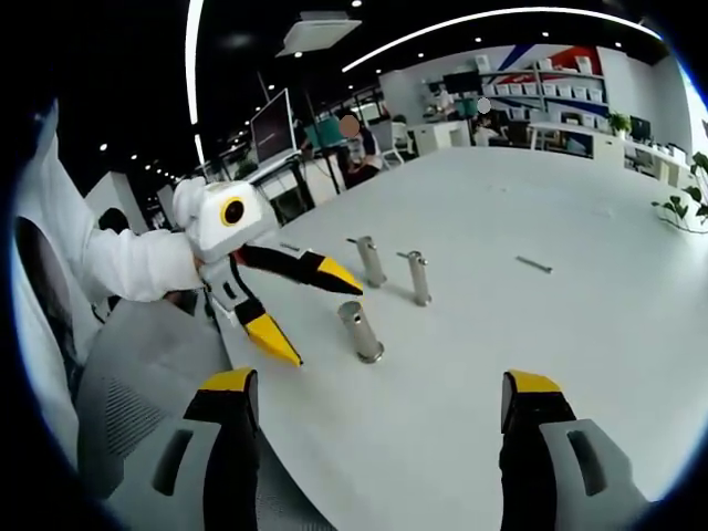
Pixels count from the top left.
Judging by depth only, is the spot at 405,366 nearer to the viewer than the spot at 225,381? no
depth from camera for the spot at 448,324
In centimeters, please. 21.9 cm
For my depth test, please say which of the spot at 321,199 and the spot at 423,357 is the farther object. the spot at 321,199
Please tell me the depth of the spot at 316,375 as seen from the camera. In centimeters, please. 21.2 cm
